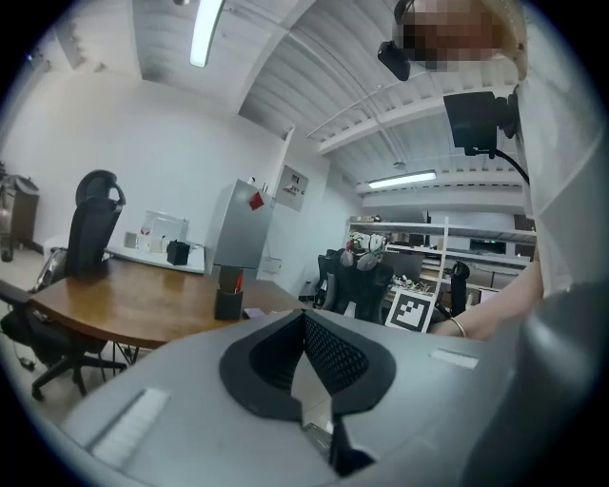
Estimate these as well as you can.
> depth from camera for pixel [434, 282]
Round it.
1.8 m
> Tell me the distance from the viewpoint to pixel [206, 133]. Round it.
1.4 m
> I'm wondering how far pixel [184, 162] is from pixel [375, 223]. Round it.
3.3 m
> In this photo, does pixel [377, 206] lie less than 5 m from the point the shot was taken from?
yes
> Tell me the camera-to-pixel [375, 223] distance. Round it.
2.8 m
